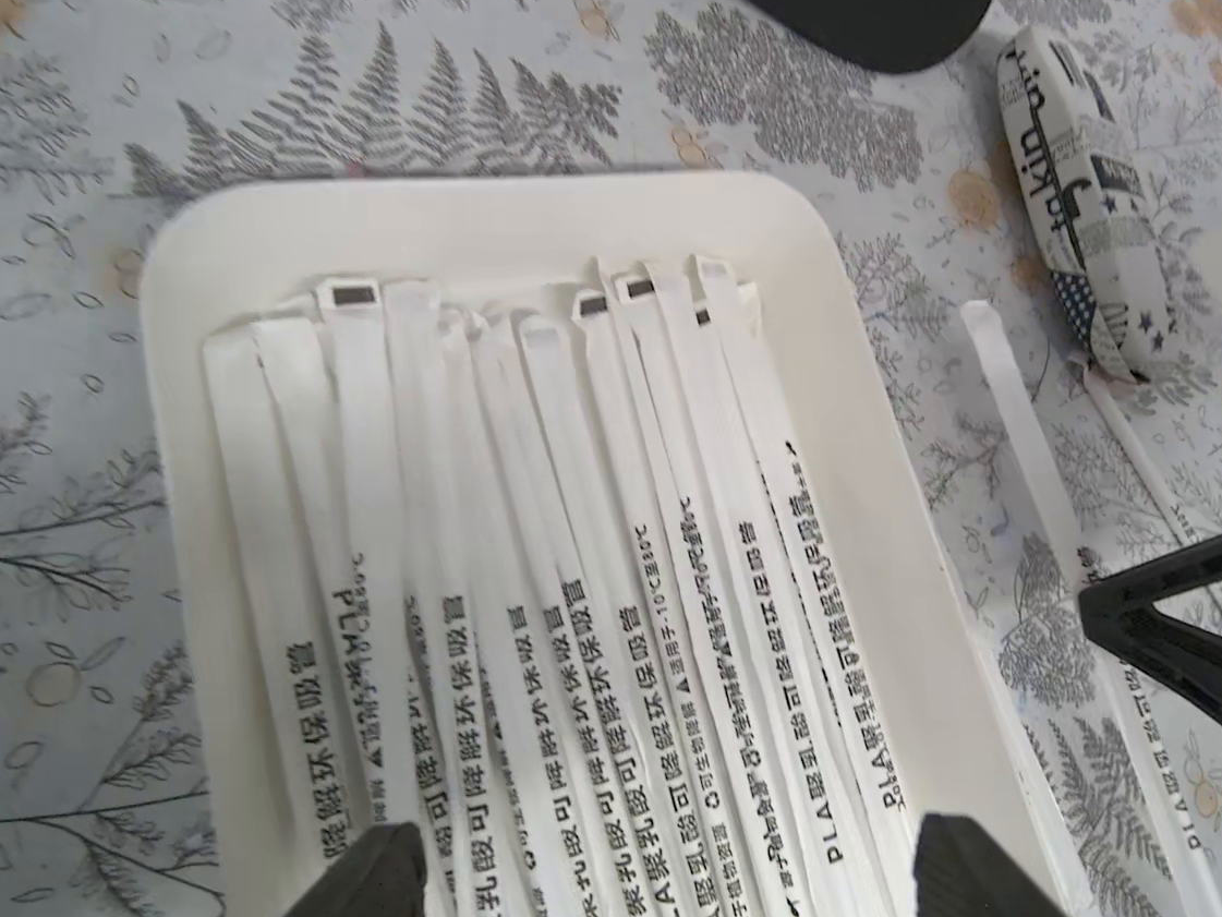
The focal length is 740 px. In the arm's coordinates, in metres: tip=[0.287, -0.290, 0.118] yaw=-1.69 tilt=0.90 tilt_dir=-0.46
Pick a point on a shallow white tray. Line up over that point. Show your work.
Shallow white tray: at (482, 236)
Going straight down, the gripper lands at: (504, 797)
Offset right in the image ~ -0.018 m
Offset up in the image ~ 0.136 m
Image right, in the arm's axes = (cos(yaw), sin(yaw)) = (cos(-1.69), sin(-1.69)) = (-0.119, -0.993)
Image up, in the arm's axes = (-sin(yaw), cos(yaw)) = (0.993, -0.119)
Move = offset right * image right + offset up * image up = -0.018 * (-0.119, -0.993) + 0.136 * (0.993, -0.119) = (0.137, 0.002) m
Target = tip + move = (0.287, -0.290) + (0.137, 0.002) = (0.424, -0.288) m
Distance to move = sqrt(0.137**2 + 0.002**2) = 0.137 m
Lined up to begin with (within 0.02 m)? 0.137 >= 0.02, so no
